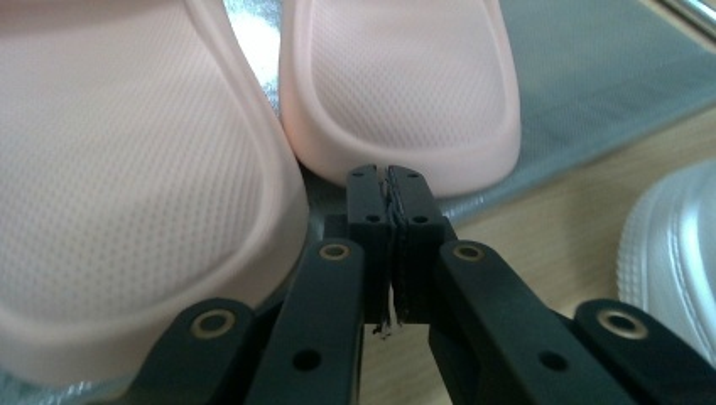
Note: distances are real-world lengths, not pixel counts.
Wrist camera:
Distance (the point at (492, 19), the point at (407, 102)) - 6.2 cm
closer to camera (the point at (492, 19) vs the point at (353, 127)) - the point at (353, 127)
distance camera to the point at (681, 353) - 5.0 cm
the point at (186, 218) distance to camera - 8.8 cm
the point at (340, 284) depth from viewpoint - 6.2 cm
depth at the point at (407, 102) - 11.4 cm
